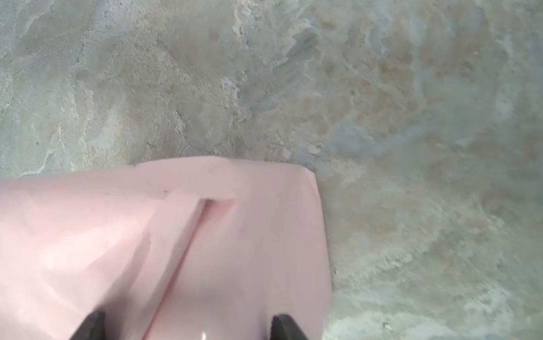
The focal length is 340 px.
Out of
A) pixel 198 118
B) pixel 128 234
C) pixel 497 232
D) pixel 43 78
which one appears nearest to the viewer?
pixel 128 234

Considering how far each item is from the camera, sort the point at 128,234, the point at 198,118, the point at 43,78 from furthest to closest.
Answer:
the point at 43,78 > the point at 198,118 > the point at 128,234

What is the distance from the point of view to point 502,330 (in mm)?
195

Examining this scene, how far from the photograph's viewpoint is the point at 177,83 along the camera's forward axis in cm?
22.3

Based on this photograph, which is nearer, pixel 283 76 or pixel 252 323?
pixel 252 323

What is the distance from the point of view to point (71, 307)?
0.087 meters

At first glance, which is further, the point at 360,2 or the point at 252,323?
the point at 360,2

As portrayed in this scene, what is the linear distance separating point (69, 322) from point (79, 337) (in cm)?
2.4

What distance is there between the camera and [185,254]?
0.081m

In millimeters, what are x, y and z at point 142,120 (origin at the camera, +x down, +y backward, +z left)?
(-33, -230, 93)

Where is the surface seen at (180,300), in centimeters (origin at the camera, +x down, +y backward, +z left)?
(2.8, -7.9, 2.1)

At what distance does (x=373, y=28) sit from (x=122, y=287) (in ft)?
0.586

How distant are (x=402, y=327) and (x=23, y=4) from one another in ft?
1.160

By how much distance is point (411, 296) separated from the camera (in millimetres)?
201

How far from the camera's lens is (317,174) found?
0.681ft

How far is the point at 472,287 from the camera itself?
0.196 meters

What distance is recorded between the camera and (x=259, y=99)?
0.213m

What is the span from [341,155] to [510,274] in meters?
0.088

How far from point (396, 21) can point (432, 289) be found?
0.130 metres

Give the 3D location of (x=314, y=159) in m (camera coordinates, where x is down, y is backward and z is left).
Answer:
(-0.006, -0.208, -0.022)

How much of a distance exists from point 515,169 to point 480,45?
5.7cm

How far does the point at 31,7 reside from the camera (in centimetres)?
24.8

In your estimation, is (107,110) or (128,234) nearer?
(128,234)
